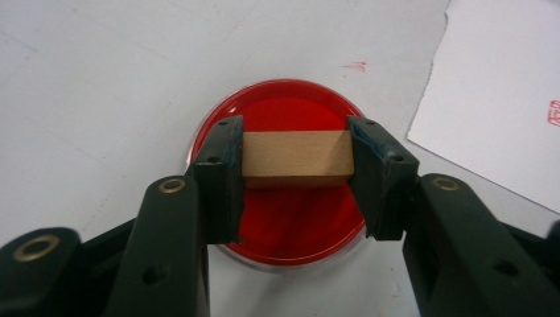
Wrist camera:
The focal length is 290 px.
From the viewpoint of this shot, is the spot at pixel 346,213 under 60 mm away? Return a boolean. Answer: false
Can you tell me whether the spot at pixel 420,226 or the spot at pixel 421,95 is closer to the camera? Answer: The spot at pixel 420,226 is closer to the camera.
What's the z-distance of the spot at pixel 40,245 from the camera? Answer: 52 mm from the camera.
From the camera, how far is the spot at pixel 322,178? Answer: It's roughly 87 mm from the lens.
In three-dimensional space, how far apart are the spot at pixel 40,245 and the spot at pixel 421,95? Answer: Straight line: 148 mm.
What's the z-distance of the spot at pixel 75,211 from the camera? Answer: I'd say 123 mm.
